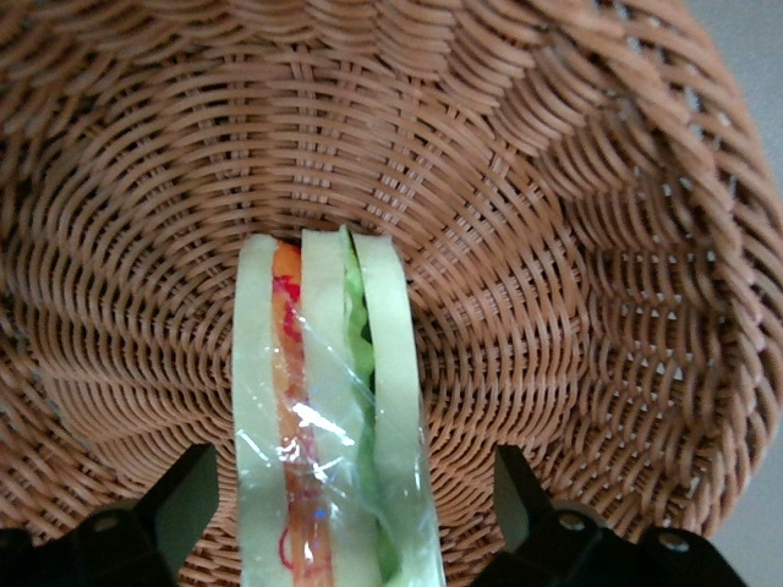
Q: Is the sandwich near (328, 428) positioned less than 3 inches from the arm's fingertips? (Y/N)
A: Y
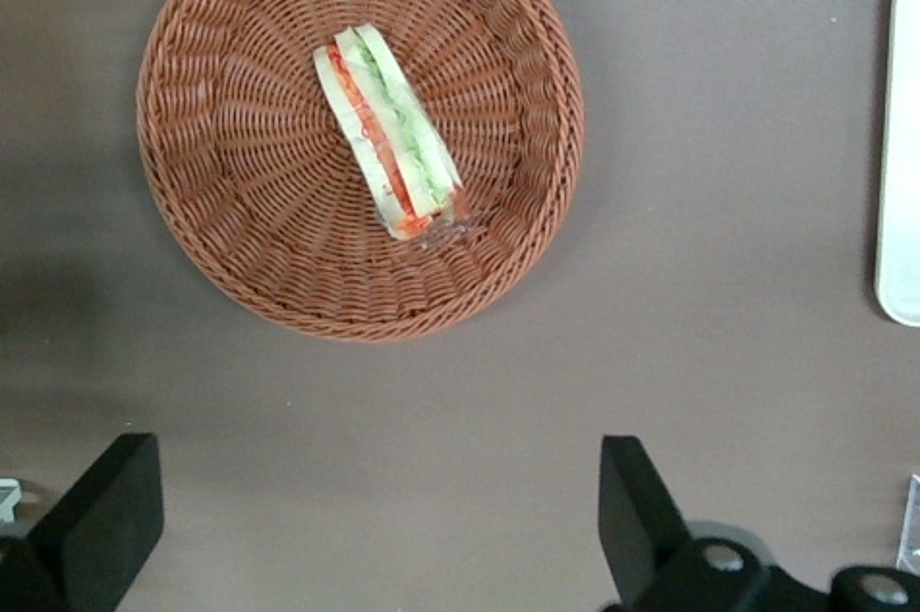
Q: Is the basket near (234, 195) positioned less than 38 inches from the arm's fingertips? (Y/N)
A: Y
